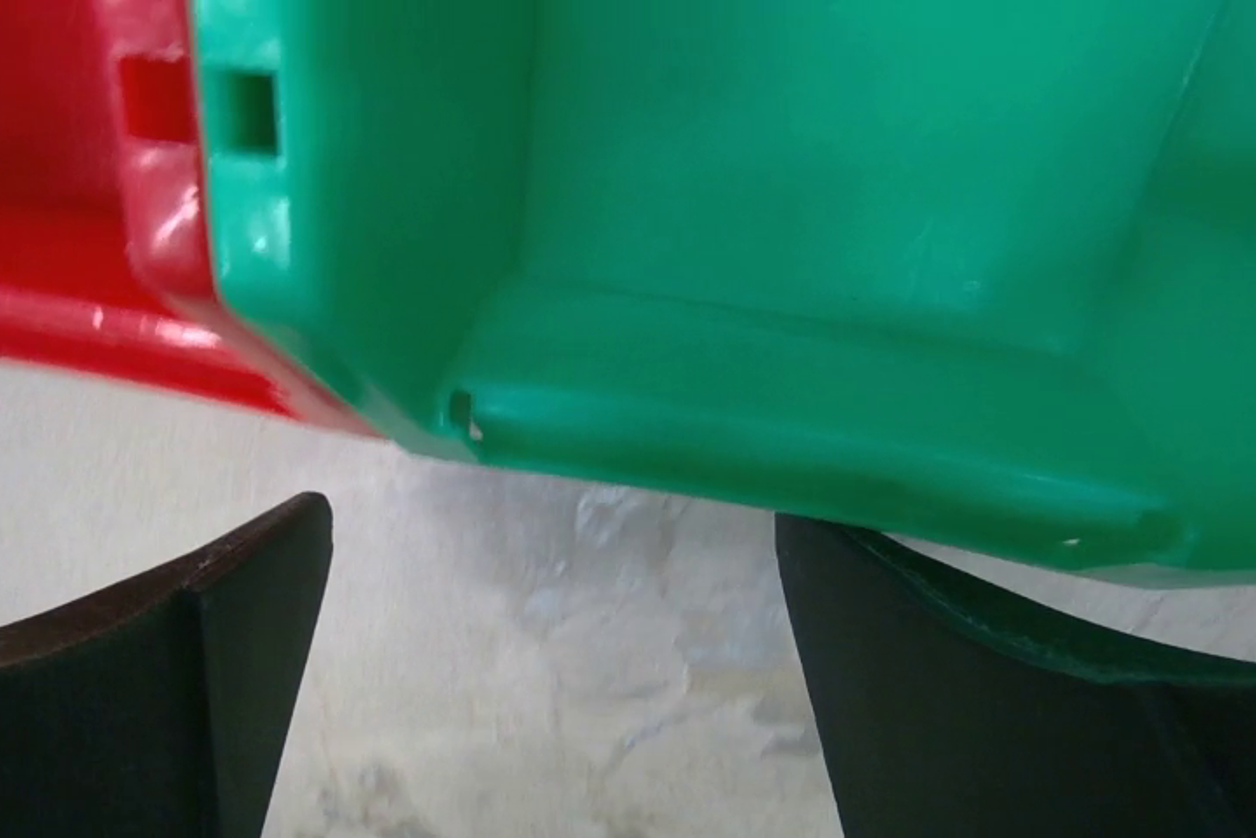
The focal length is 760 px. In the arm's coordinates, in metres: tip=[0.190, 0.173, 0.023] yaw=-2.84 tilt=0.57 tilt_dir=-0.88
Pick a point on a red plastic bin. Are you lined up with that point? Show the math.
Red plastic bin: at (9, 240)
Spot straight below the gripper: (569, 476)
Error right in the image ≈ -0.100 m
Error up in the image ≈ 0.051 m
Image right, in the arm's axes = (cos(yaw), sin(yaw)) = (cos(-2.84), sin(-2.84)) = (-0.955, -0.297)
Image up, in the arm's axes = (-sin(yaw), cos(yaw)) = (0.297, -0.955)
Move = error right × image right + error up × image up = -0.100 × (-0.955, -0.297) + 0.051 × (0.297, -0.955) = (0.111, -0.019) m
Goal = tip + move = (0.190, 0.173) + (0.111, -0.019) = (0.301, 0.154) m
Length of the move = √(0.111² + (-0.019)²) = 0.113 m
Lined up (within 0.02 m)? 0.113 ≥ 0.02, so no
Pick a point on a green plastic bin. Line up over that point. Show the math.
Green plastic bin: at (815, 257)
Spot straight below the gripper: (569, 476)
Error right in the image ≈ 0.045 m
Error up in the image ≈ 0.049 m
Image right, in the arm's axes = (cos(yaw), sin(yaw)) = (cos(-2.84), sin(-2.84)) = (-0.955, -0.297)
Image up, in the arm's axes = (-sin(yaw), cos(yaw)) = (0.297, -0.955)
Move = error right × image right + error up × image up = 0.045 × (-0.955, -0.297) + 0.049 × (0.297, -0.955) = (-0.028, -0.060) m
Goal = tip + move = (0.190, 0.173) + (-0.028, -0.060) = (0.162, 0.113) m
Length of the move = √((-0.028)² + (-0.060)²) = 0.066 m
Lined up before moving (within 0.02 m)? 0.066 ≥ 0.02, so no
